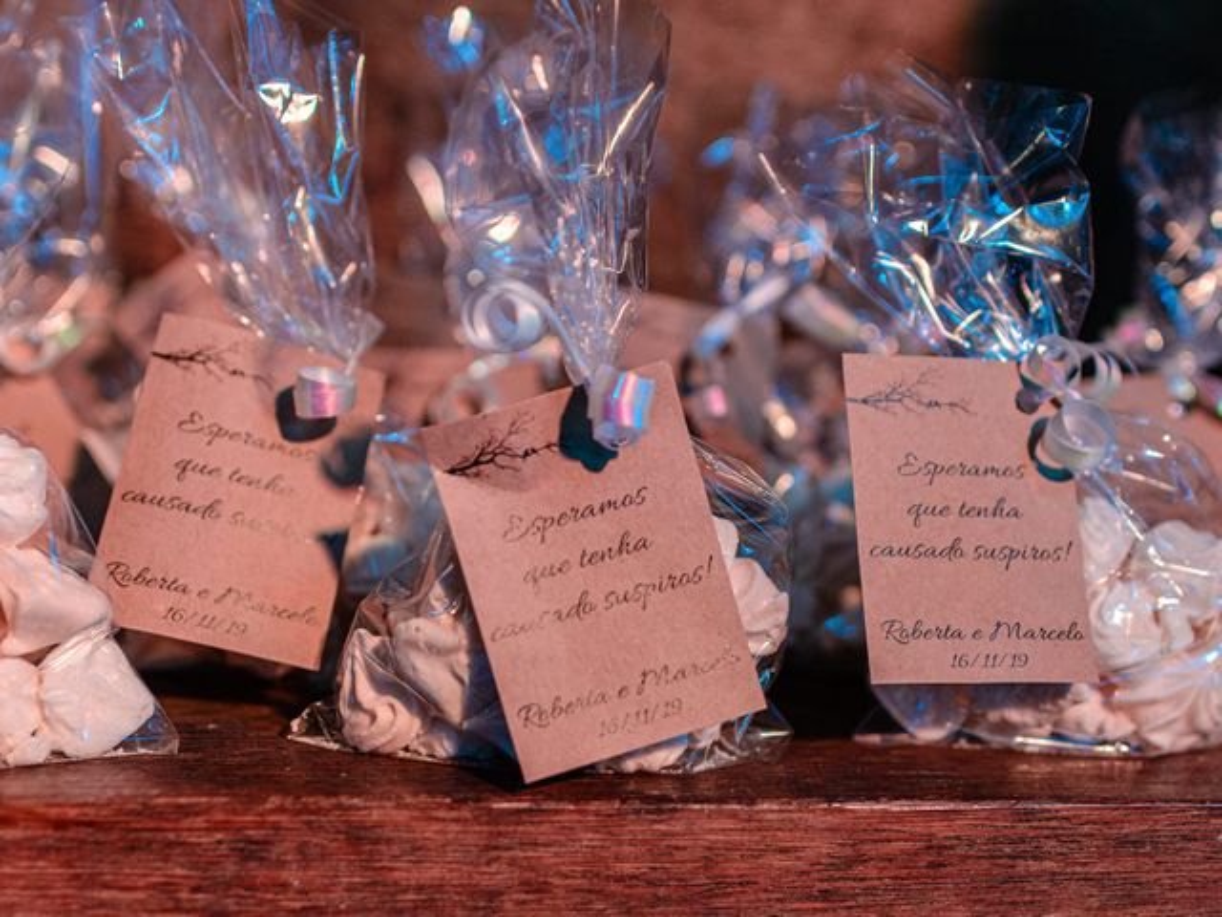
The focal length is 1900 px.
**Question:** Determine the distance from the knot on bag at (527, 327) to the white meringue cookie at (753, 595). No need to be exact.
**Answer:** 3 inches.

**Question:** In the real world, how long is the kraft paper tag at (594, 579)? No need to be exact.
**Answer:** 3 inches.

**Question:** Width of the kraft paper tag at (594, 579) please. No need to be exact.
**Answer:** 2 inches.

